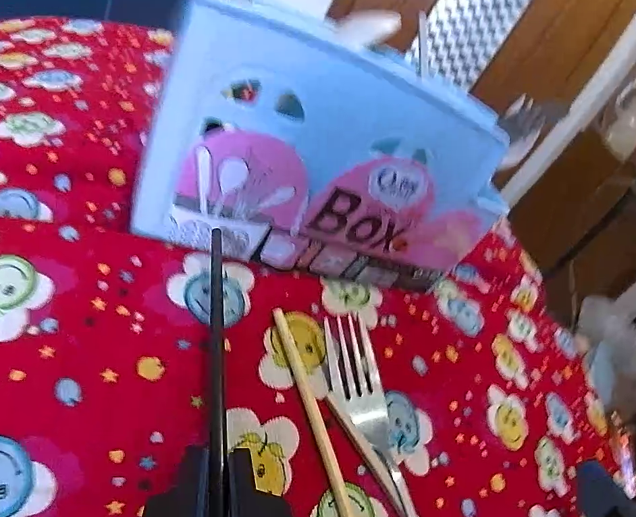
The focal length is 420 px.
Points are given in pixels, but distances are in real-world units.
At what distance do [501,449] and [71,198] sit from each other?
0.261m

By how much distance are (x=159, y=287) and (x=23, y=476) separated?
3.49 inches

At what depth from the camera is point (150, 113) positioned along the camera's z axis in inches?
9.74

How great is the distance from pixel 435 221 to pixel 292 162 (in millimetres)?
84

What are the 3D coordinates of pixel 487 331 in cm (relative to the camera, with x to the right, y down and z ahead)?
(11.2, 4.1, 25.6)

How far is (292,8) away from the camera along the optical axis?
134.1cm

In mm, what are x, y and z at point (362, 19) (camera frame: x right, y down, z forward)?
(26, -111, 170)

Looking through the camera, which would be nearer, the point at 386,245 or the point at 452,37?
the point at 386,245

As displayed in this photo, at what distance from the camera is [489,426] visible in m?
0.198

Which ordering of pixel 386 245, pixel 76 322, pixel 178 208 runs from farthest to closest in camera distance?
1. pixel 386 245
2. pixel 178 208
3. pixel 76 322

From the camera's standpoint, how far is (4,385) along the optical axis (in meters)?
0.099

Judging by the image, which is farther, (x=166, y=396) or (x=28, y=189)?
(x=28, y=189)

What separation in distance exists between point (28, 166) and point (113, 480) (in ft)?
0.547

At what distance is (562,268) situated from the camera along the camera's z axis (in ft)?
1.959

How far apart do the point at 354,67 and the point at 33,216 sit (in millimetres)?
158

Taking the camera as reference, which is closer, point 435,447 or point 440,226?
point 435,447

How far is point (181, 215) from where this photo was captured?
0.170 m

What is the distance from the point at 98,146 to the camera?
20.3 cm

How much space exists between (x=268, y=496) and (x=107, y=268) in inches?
4.22

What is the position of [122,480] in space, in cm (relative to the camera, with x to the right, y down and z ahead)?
(-5.7, 6.5, 10.0)

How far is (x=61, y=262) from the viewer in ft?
0.461

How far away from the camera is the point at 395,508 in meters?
0.140

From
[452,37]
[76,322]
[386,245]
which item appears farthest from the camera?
[452,37]
